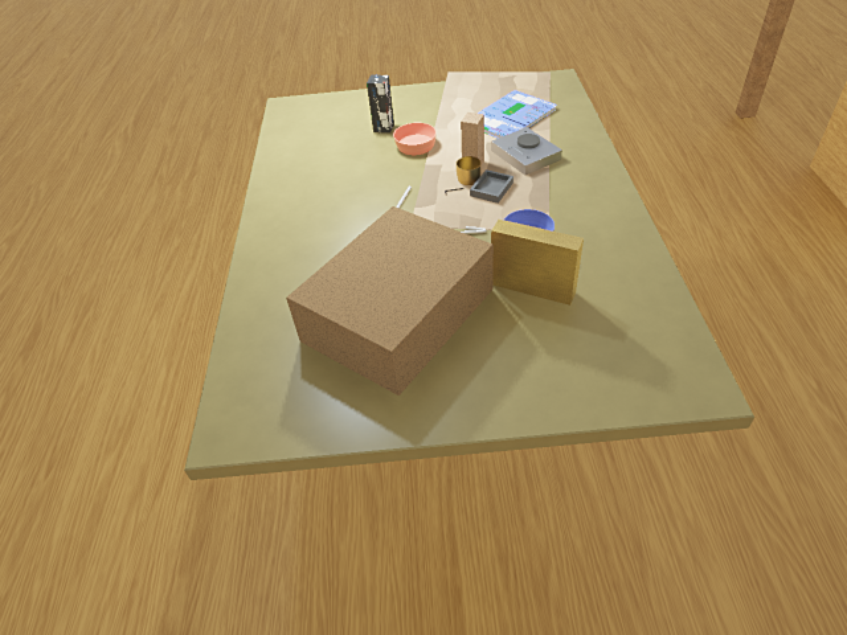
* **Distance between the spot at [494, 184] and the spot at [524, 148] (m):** 0.112 meters
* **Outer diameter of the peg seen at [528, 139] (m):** 0.044 meters
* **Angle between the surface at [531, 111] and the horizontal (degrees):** 1 degree
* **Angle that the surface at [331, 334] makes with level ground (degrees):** 90 degrees
